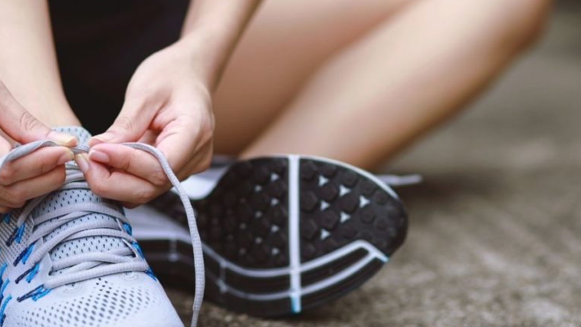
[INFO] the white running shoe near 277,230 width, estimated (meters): 0.10
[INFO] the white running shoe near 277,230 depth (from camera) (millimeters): 806
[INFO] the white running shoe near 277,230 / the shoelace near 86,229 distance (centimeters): 14
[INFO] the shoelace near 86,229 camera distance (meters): 0.71
